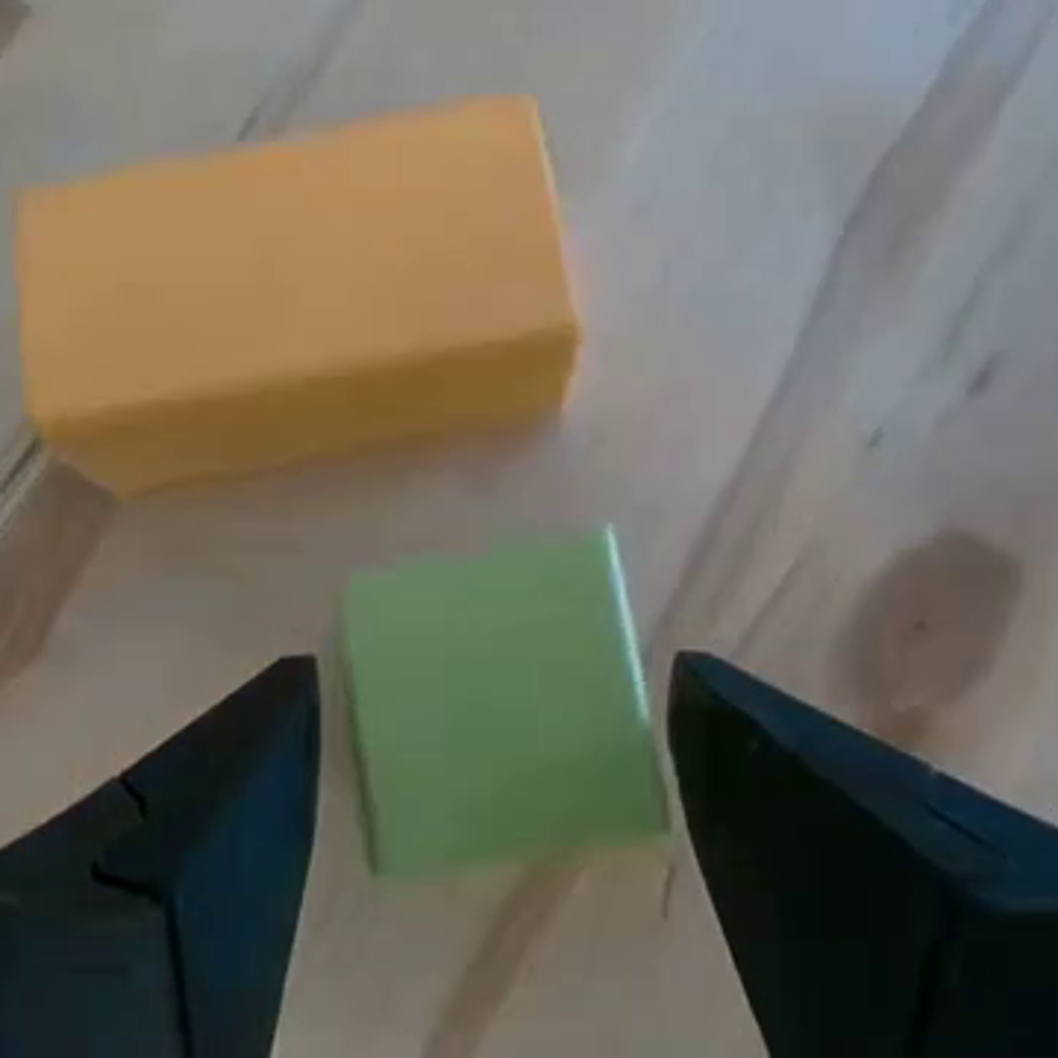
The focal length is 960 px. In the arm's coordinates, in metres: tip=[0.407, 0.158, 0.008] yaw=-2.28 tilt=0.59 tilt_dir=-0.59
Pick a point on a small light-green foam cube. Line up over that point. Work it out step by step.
Small light-green foam cube: at (504, 700)
Spot straight below the gripper: (507, 695)
Offset right in the picture ≈ -0.001 m
Offset up in the picture ≈ -0.001 m
Picture right, in the arm's axes = (cos(yaw), sin(yaw)) = (cos(-2.28), sin(-2.28)) = (-0.651, -0.759)
Picture up, in the arm's axes = (-sin(yaw), cos(yaw)) = (0.759, -0.651)
Move = offset right × picture right + offset up × picture up = -0.001 × (-0.651, -0.759) + (-0.001) × (0.759, -0.651) = (0.000, 0.001) m
New position = tip + move = (0.407, 0.158) + (0.000, 0.001) = (0.407, 0.159) m
Length of the move = √(0.000² + 0.001²) = 0.001 m
Lined up already (within 0.02 m)? 0.001 < 0.02, so yes
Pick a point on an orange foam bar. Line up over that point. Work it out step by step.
Orange foam bar: at (301, 286)
Spot straight below the gripper: (507, 695)
Offset right in the picture ≈ -0.022 m
Offset up in the picture ≈ 0.043 m
Picture right, in the arm's axes = (cos(yaw), sin(yaw)) = (cos(-2.28), sin(-2.28)) = (-0.651, -0.759)
Picture up, in the arm's axes = (-sin(yaw), cos(yaw)) = (0.759, -0.651)
Move = offset right × picture right + offset up × picture up = -0.022 × (-0.651, -0.759) + 0.043 × (0.759, -0.651) = (0.047, -0.011) m
New position = tip + move = (0.407, 0.158) + (0.047, -0.011) = (0.454, 0.147) m
Length of the move = √(0.047² + (-0.011)²) = 0.048 m
Lined up already (within 0.02 m)? 0.048 ≥ 0.02, so no
